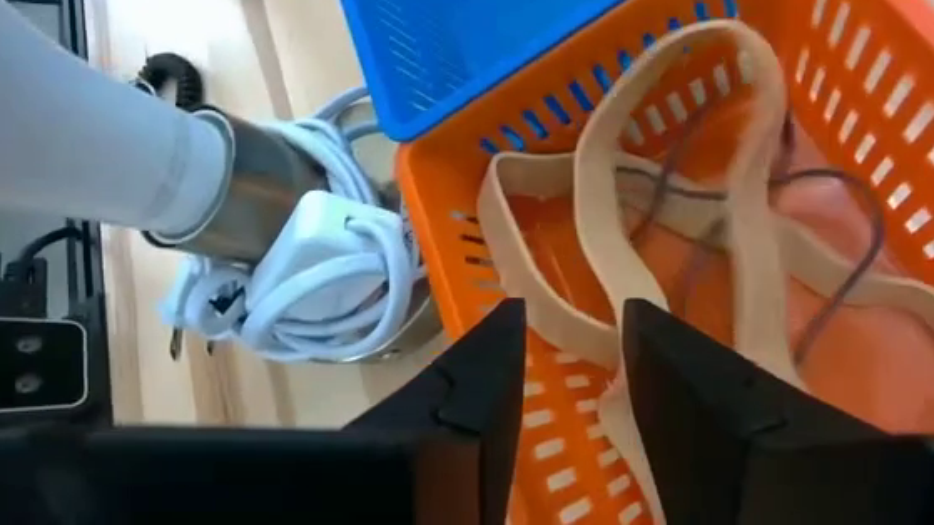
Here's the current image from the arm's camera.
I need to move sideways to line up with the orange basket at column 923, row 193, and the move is 7.6 centimeters right.
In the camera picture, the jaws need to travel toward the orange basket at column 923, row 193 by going up.
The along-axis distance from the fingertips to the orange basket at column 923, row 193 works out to 1.7 centimeters.
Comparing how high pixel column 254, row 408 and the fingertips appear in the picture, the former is lower.
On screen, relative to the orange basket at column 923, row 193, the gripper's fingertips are lower.
